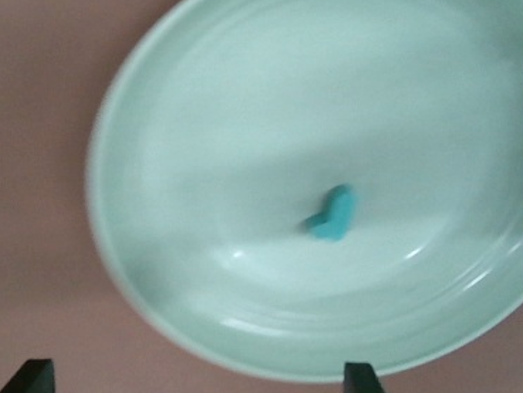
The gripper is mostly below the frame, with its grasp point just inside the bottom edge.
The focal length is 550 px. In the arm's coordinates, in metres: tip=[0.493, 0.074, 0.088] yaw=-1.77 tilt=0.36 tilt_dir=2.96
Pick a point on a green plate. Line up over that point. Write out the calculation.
Green plate: pixel (389, 70)
Going straight down, the gripper lands at: (212, 220)
Error right in the image ≈ 0.071 m
Error up in the image ≈ 0.067 m
Image right, in the arm's axes = (cos(yaw), sin(yaw)) = (cos(-1.77), sin(-1.77)) = (-0.198, -0.980)
Image up, in the arm's axes = (-sin(yaw), cos(yaw)) = (0.980, -0.198)
Move = error right × image right + error up × image up = 0.071 × (-0.198, -0.980) + 0.067 × (0.980, -0.198) = (0.052, -0.083) m
New position = tip + move = (0.493, 0.074) + (0.052, -0.083) = (0.545, -0.009) m
Distance to move = √(0.052² + (-0.083)²) = 0.098 m
Lined up already (within 0.02 m)? 0.098 ≥ 0.02, so no
